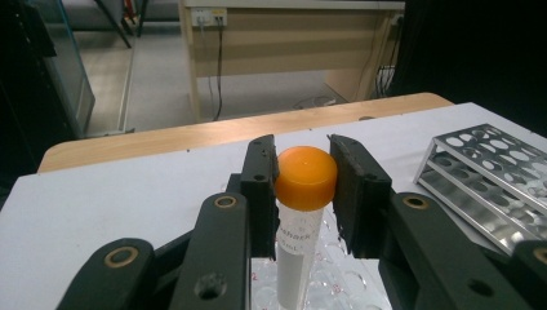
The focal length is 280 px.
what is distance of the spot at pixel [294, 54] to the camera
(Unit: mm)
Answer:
1591 millimeters.
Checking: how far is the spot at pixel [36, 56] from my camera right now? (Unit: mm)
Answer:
1069 millimeters.
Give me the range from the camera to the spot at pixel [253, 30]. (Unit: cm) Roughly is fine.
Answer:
145 centimeters.
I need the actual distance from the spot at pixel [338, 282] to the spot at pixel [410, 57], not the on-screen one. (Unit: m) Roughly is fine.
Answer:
1.45 meters.
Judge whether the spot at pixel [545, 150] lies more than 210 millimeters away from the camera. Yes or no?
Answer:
Yes.
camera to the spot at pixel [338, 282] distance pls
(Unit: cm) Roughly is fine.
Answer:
18 centimeters.
